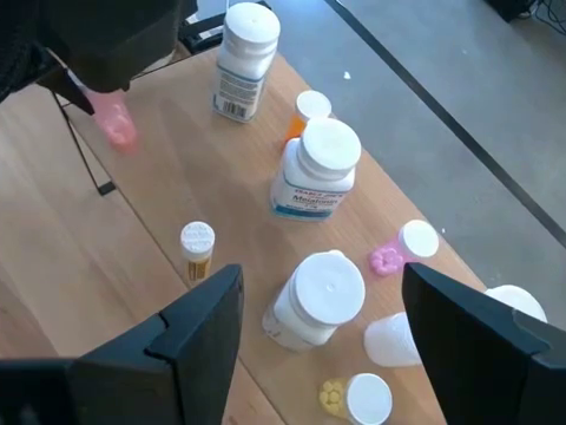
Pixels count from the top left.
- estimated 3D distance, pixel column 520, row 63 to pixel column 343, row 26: 104.5 centimetres
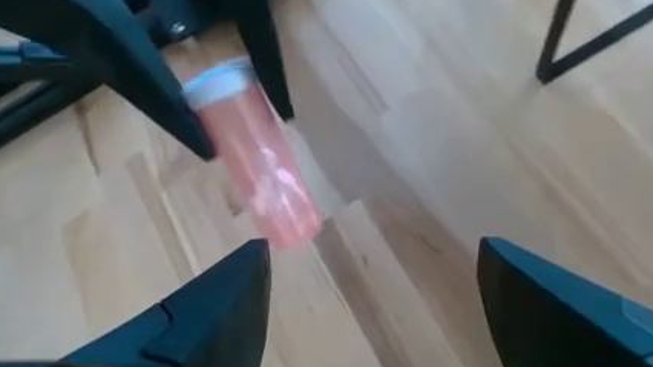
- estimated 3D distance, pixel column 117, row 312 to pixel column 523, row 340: 34.6 centimetres
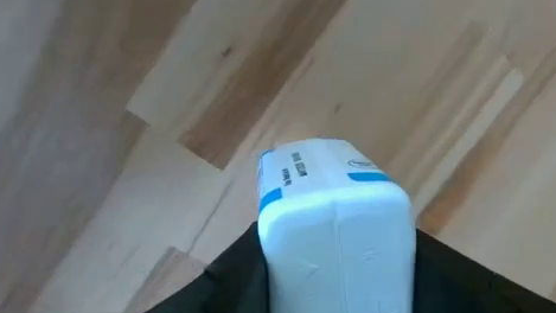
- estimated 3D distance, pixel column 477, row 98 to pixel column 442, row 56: 2.7 centimetres
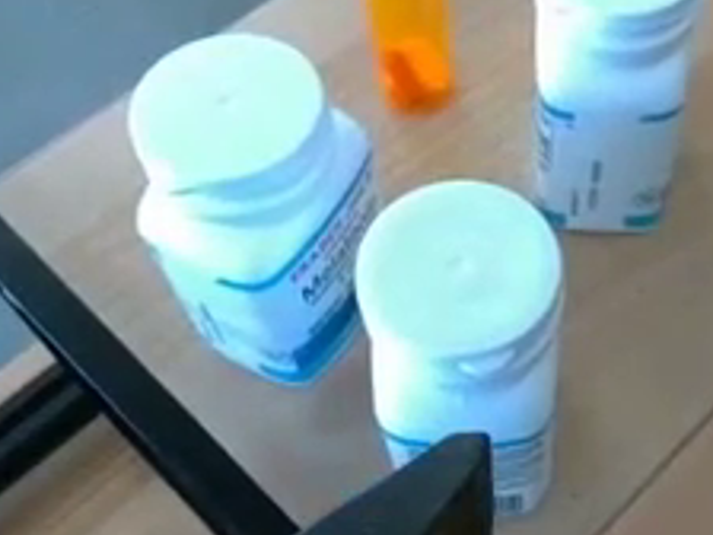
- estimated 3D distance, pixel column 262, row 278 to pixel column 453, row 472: 15.1 centimetres
